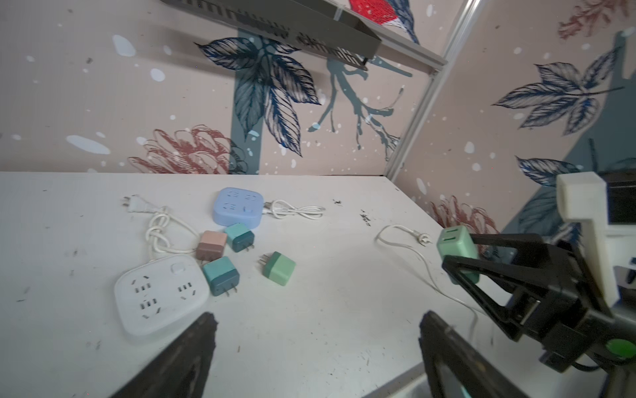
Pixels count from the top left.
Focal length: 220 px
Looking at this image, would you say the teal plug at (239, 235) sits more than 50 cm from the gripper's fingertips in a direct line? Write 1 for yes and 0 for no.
0
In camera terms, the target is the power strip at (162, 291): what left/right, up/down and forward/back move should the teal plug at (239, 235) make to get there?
left: 6 cm / down: 5 cm / back: 12 cm
